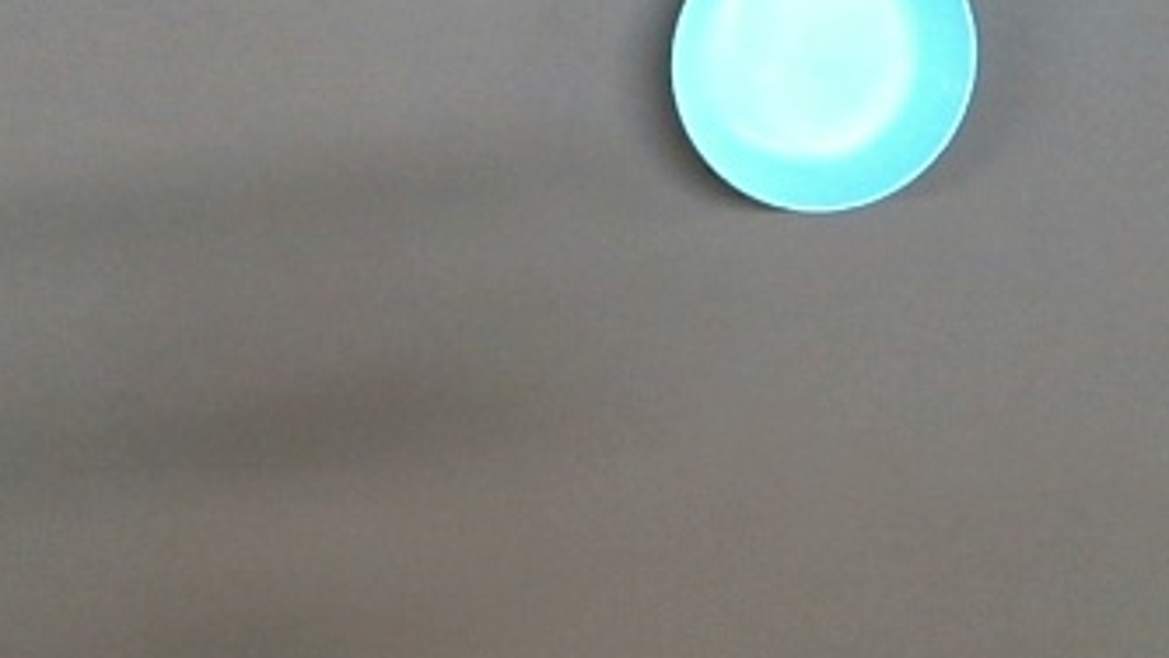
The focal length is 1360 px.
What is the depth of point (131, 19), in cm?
58.3
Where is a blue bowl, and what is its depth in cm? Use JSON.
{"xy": [824, 36], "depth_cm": 56.6}
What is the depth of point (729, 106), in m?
0.575
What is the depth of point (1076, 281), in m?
0.590
